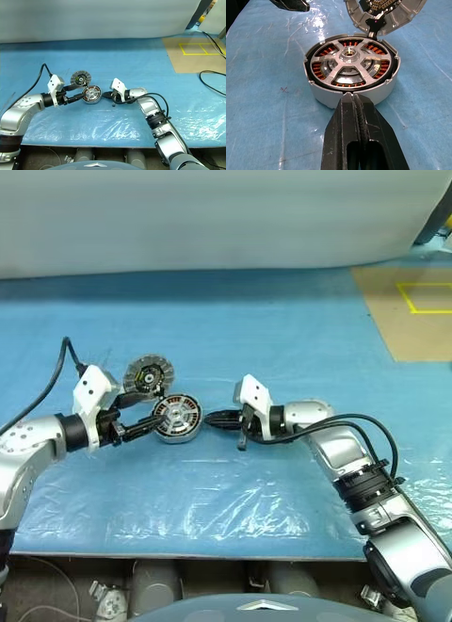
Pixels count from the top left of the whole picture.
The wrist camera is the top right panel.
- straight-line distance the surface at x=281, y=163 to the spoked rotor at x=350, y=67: 10.1 cm.
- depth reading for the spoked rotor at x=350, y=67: 13.1 cm.
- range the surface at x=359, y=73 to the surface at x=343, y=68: 1.5 cm.
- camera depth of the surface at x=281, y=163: 11.8 cm.
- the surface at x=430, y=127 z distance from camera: 12.7 cm.
